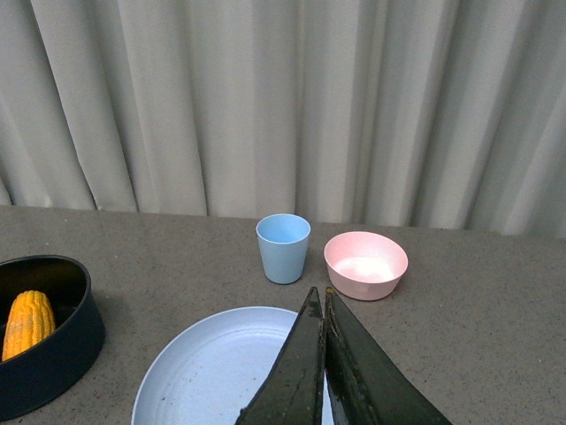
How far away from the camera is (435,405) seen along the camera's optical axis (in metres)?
0.36

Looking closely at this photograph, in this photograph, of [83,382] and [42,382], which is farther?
[83,382]

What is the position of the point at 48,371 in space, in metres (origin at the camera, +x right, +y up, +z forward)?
(-0.236, -0.155, 0.350)

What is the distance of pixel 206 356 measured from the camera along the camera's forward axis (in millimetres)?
406

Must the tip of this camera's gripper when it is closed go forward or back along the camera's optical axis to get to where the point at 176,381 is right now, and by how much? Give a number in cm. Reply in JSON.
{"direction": "forward", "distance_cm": 27.8}

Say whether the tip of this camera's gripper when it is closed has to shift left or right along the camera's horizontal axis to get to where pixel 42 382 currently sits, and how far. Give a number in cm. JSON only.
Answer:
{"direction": "left", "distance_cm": 25.1}

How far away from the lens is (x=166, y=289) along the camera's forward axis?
520 mm

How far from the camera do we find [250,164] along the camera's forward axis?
633mm

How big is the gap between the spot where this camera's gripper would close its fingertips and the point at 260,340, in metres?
0.35

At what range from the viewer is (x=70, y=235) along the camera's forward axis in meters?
0.65

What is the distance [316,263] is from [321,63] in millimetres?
319

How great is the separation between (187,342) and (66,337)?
123 mm

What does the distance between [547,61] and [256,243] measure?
53.6 cm

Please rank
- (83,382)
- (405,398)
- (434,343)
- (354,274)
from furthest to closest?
(354,274) > (434,343) > (83,382) > (405,398)

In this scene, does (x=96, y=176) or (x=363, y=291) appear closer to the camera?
(x=363, y=291)

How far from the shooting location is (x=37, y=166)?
2.174 ft

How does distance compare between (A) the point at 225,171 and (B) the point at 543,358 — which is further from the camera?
(A) the point at 225,171

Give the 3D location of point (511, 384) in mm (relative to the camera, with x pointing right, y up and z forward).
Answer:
(251, -185, 384)

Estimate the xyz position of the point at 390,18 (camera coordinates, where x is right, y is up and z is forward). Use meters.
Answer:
(0.164, 0.304, 0.535)

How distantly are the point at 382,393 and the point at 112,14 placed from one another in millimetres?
651

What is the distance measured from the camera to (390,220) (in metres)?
0.69

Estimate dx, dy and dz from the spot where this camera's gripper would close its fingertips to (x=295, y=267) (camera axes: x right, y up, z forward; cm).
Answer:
(1.0, -5.1, 40.8)

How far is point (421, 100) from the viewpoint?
21.98 inches

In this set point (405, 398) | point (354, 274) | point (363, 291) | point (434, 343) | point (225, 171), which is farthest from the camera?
point (225, 171)

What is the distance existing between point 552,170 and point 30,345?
78.9cm

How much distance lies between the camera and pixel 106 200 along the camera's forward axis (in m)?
0.70

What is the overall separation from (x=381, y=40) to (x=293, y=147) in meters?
0.22
